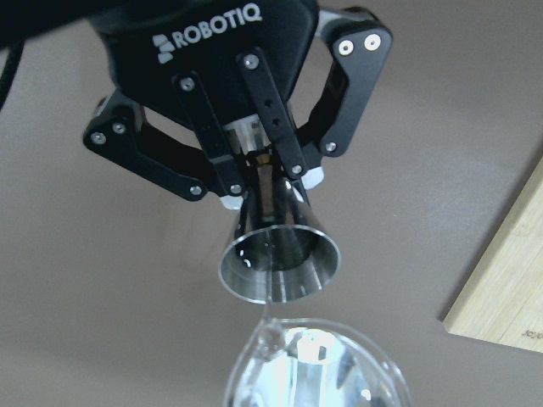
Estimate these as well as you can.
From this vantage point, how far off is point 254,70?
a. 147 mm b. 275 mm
a
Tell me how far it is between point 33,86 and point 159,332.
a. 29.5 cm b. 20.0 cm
a
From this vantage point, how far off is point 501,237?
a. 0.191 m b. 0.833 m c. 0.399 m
c
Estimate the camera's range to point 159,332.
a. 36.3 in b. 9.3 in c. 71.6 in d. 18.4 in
d
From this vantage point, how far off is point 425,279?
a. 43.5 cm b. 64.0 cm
a
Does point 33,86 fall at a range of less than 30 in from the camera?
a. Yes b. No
a
